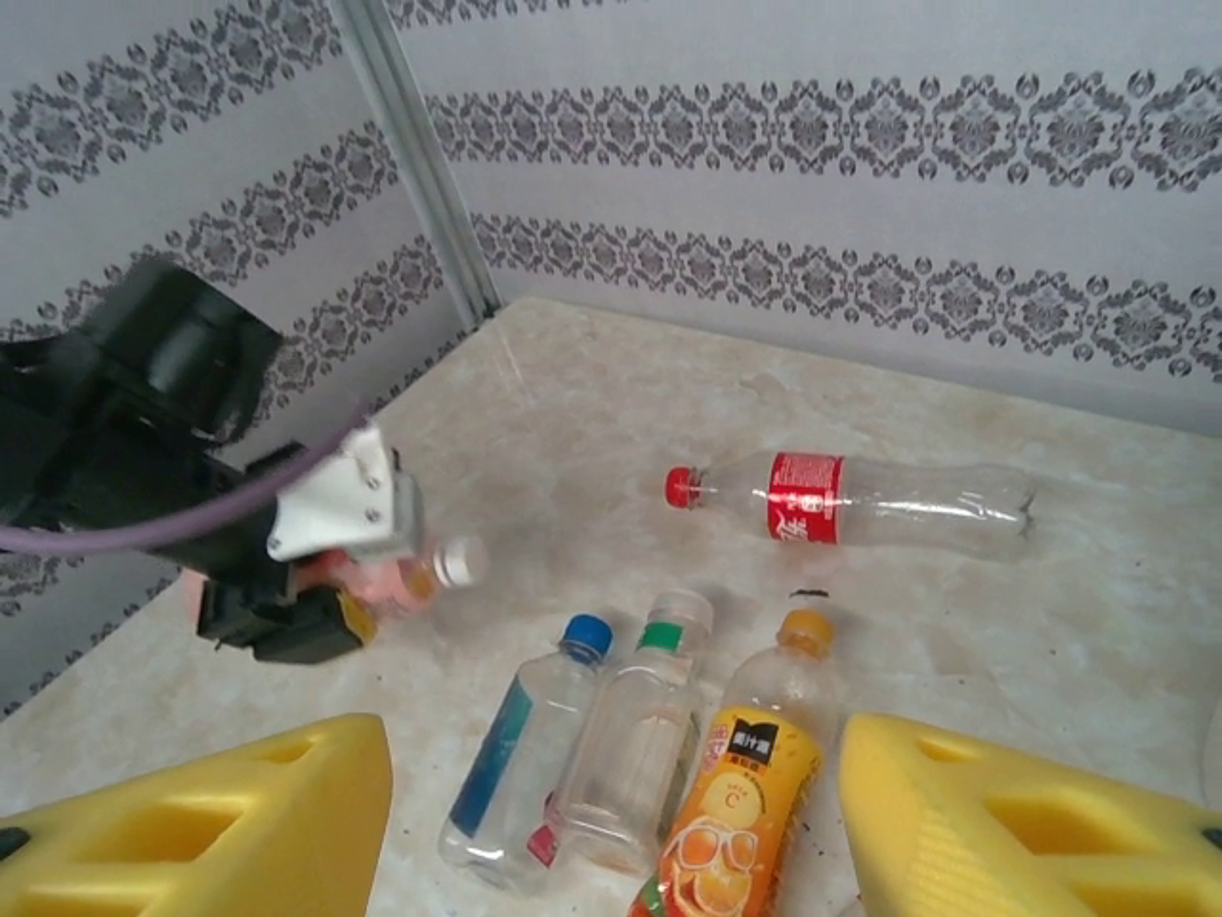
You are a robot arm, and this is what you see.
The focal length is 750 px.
If you rotated the image a half turn, which side of the orange juice bottle @ 774,726 would the blue-capped bottle @ 499,839 be on, right or left?
right
Turn the image a quarter turn counterclockwise. Which of the orange juice bottle @ 774,726 or the white cap @ 461,558 would then be further left?
the white cap
